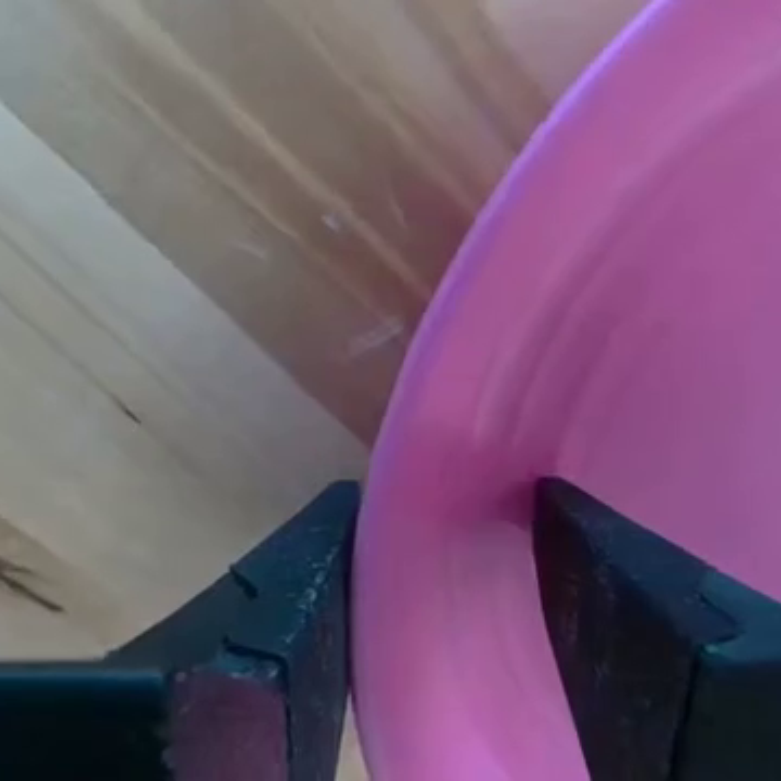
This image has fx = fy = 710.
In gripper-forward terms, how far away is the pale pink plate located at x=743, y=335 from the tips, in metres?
0.010
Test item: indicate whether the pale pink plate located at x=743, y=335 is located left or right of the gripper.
right
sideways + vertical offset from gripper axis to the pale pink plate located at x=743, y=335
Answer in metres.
0.046 to the right and 0.026 up
